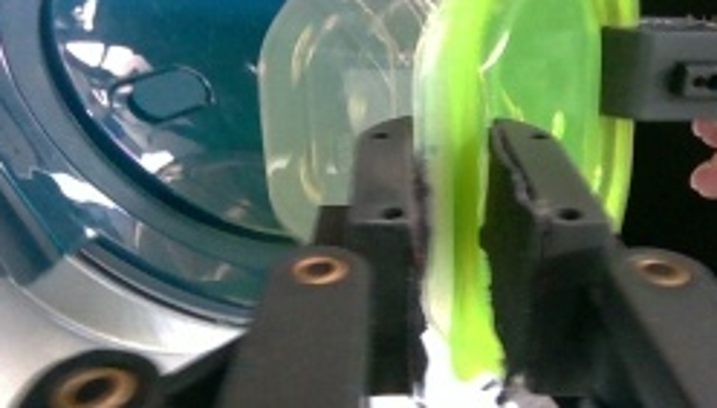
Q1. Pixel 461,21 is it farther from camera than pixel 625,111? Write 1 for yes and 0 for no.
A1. 0

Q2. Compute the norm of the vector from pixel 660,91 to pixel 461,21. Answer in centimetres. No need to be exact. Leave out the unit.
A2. 9

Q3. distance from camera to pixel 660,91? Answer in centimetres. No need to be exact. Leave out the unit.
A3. 16

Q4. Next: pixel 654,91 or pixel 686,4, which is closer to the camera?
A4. pixel 654,91

